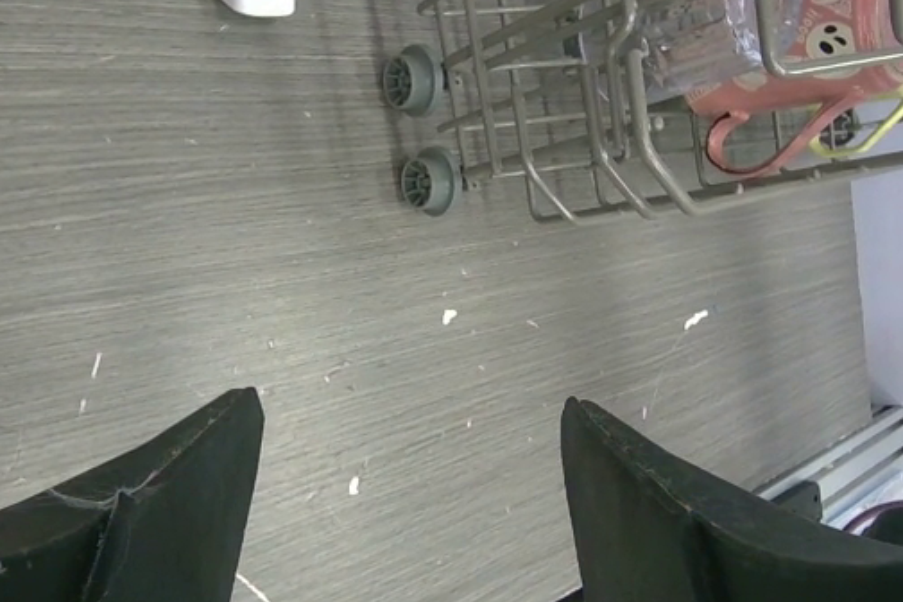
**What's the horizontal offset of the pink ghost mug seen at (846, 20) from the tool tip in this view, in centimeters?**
Right 22.8 centimeters

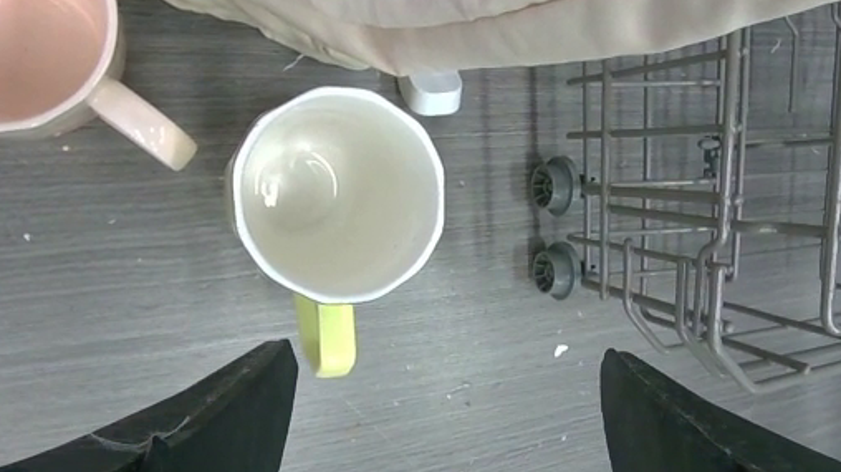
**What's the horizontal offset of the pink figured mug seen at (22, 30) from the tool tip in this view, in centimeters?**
Left 19.2 centimeters

